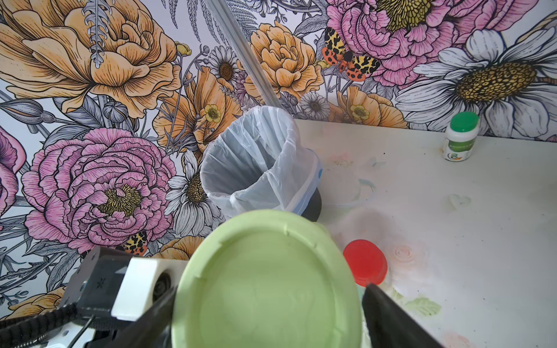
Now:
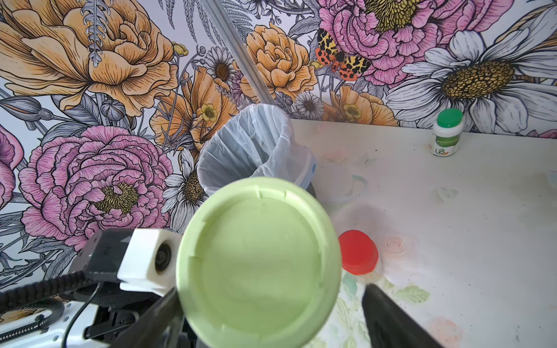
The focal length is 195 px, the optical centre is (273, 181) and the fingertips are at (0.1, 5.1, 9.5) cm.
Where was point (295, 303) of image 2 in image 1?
out of view
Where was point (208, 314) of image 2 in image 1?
out of view
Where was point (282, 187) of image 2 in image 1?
[294, 227]
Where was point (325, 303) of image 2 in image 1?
out of view
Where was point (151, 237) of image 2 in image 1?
[148, 268]
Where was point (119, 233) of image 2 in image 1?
[115, 262]
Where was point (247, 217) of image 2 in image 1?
[255, 254]
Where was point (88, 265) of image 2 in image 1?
[81, 298]
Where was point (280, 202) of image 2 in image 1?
[290, 243]
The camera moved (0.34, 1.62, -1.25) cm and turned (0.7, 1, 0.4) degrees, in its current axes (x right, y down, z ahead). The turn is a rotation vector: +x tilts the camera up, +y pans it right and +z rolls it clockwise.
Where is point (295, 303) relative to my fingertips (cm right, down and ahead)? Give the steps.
Same point in image 1: out of view, so can't triangulate
Estimated depth ≈ 8.8 cm
Right of the camera ≈ 1.0 cm
Down from the camera ≈ 5.1 cm
From the fingertips = (right, down, depth) − fingertips = (1.0, 5.1, 8.8) − (0.1, 5.1, 9.5) = (0.9, 0.0, -0.7) cm
Between the fingers? yes
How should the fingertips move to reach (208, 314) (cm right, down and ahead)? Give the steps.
Same point in image 1: out of view, so can't triangulate
Estimated depth ≈ 8.4 cm
Right of the camera ≈ -2.8 cm
Down from the camera ≈ 5.4 cm
From the fingertips = (right, down, depth) − fingertips = (-2.8, 5.4, 8.4) − (0.1, 5.1, 9.5) = (-2.9, 0.3, -1.1) cm
Between the fingers? maybe
